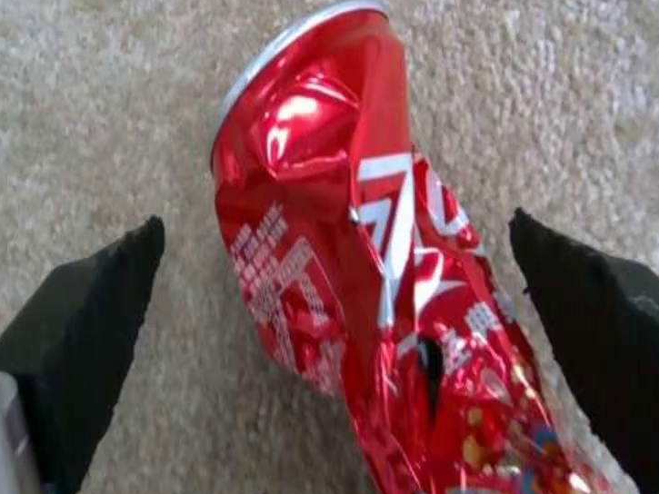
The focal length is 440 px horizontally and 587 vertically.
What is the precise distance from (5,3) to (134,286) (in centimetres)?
11.4

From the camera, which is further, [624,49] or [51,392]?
[624,49]

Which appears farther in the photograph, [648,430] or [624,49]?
[624,49]

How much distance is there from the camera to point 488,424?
0.103 metres

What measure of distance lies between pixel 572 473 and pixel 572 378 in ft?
0.053

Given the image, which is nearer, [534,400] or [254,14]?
[534,400]

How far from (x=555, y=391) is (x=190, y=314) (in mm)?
106

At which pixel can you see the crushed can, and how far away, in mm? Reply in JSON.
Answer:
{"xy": [374, 290], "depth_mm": 84}

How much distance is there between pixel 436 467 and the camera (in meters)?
0.101

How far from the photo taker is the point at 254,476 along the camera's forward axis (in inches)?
4.66

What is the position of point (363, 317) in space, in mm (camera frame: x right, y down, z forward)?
(6, 10, 86)

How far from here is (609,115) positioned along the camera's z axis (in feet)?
0.499

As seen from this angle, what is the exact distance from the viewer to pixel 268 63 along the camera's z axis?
0.300 ft

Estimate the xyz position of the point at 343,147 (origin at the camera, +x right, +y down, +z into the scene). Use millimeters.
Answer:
(2, -14, 84)

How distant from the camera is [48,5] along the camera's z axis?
0.154 m

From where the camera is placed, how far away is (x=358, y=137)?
0.084 meters

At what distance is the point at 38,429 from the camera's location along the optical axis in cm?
6.9
